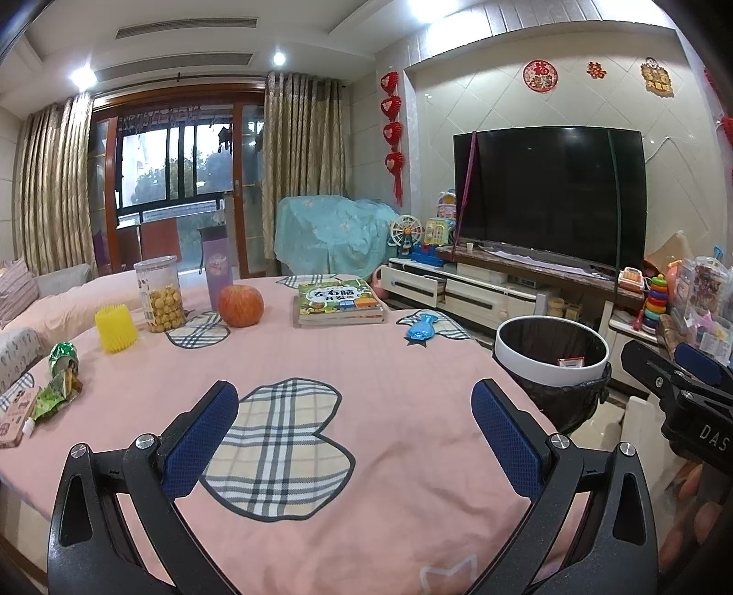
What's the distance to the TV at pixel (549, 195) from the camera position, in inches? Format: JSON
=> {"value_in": 45.2}
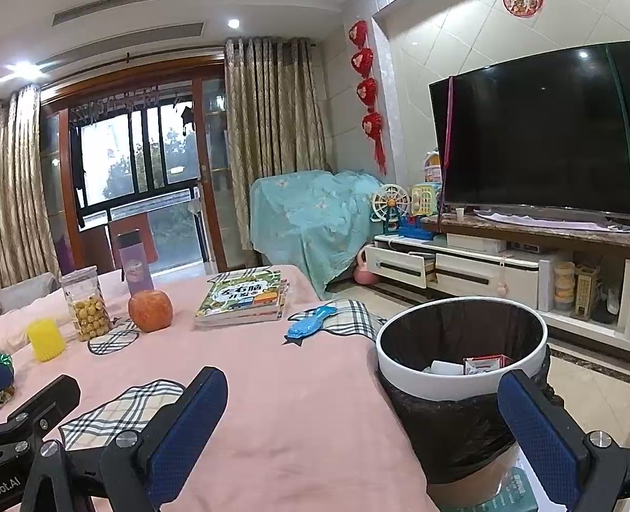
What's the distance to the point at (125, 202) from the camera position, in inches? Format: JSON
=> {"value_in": 144.2}
